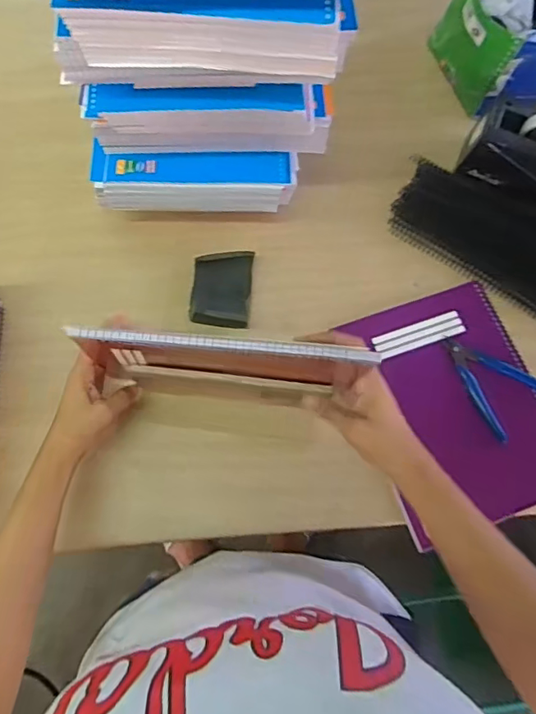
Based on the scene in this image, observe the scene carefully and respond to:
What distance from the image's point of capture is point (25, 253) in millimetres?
657

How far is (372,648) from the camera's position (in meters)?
0.273

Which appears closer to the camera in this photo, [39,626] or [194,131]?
[194,131]

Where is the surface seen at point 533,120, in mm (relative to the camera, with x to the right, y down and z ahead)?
(325, -301, 642)

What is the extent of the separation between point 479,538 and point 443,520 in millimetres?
27

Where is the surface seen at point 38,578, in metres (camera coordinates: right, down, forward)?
(-0.200, 0.183, 0.460)

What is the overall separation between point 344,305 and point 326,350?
0.249m

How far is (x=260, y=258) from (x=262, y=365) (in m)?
0.197

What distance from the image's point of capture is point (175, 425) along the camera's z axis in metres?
0.620

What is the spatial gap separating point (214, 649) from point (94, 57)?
1.314 feet

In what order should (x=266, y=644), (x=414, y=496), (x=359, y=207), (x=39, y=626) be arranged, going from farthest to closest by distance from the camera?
(x=39, y=626)
(x=359, y=207)
(x=414, y=496)
(x=266, y=644)

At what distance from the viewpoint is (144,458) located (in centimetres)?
61.2

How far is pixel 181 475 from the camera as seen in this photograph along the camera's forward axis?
624mm

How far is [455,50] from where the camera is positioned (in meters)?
0.701

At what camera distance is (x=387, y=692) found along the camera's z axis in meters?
0.254

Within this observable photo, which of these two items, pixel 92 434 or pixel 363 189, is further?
pixel 363 189

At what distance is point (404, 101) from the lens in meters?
0.746

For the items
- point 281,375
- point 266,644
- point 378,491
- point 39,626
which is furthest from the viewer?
point 39,626

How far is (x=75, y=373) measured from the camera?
0.518m

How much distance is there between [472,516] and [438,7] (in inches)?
29.07

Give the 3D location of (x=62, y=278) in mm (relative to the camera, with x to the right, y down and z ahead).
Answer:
(-273, -108, 648)

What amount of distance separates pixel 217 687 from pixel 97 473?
0.381 m

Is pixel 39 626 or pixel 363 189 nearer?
pixel 363 189
